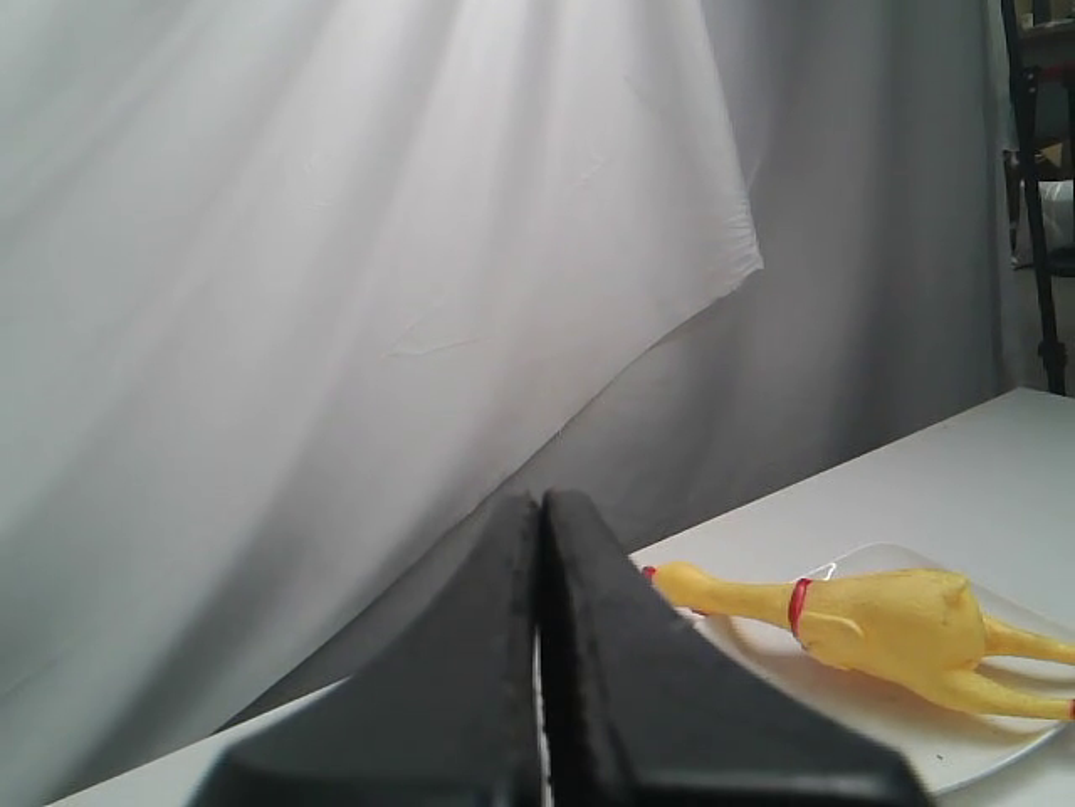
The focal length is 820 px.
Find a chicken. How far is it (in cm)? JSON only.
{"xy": [912, 629], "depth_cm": 52.1}
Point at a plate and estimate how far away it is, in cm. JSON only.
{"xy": [953, 748], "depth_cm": 51.8}
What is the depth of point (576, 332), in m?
0.993
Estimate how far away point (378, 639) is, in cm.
101.3
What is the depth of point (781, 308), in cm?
106.9
